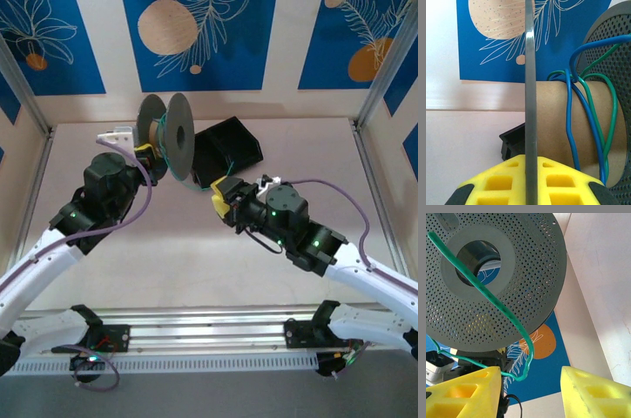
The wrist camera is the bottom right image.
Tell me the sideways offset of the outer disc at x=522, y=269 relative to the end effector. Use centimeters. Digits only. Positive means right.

-1.0

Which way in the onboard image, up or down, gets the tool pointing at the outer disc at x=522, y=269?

up

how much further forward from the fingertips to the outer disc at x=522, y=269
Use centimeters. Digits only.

11.5

